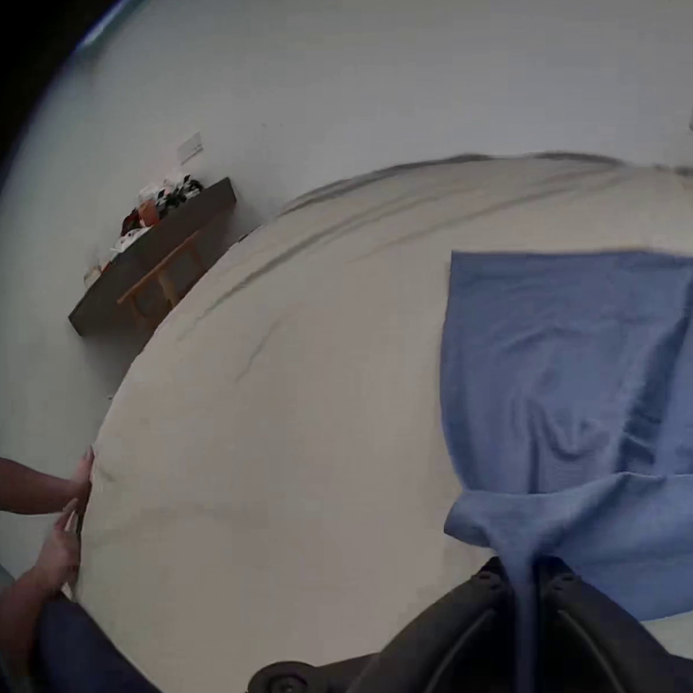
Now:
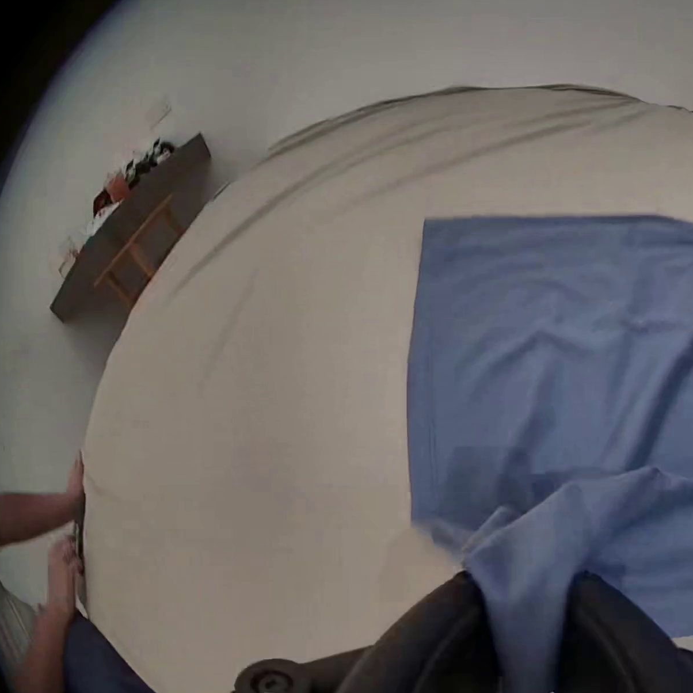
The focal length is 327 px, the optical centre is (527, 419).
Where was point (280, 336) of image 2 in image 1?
[325, 336]
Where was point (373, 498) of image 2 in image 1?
[409, 453]
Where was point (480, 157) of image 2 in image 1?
[493, 211]
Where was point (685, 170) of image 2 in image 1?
[668, 215]
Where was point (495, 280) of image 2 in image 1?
[515, 295]
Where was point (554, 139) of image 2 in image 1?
[555, 197]
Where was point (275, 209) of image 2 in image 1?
[312, 247]
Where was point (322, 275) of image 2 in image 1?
[363, 293]
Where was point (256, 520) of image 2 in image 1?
[286, 481]
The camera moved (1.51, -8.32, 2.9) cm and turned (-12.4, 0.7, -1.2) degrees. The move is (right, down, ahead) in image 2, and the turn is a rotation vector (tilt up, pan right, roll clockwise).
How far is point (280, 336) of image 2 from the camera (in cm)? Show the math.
In image 1: (325, 336)
Lens distortion: too large to triangulate
Depth ≈ 25.9 cm
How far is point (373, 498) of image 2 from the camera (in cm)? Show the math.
In image 1: (409, 453)
Lens distortion: too large to triangulate
Depth ≈ 20.9 cm
